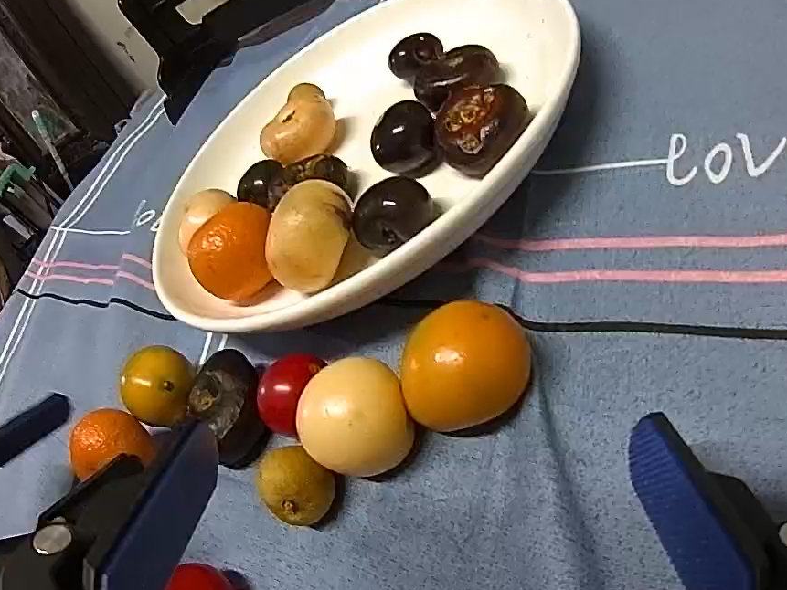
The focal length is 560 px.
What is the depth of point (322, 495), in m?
0.171
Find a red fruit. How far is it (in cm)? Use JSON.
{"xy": [289, 374], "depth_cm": 19.4}
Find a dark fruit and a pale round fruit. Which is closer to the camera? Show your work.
Dark fruit: pixel (396, 205), depth ≈ 21.3 cm
Pale round fruit: pixel (355, 428), depth ≈ 16.2 cm
Compare the depths: 16.2 < 21.3
Closer to the camera: pale round fruit
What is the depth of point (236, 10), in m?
0.511
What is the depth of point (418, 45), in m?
0.296
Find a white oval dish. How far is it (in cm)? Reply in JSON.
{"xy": [517, 15], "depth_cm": 27.5}
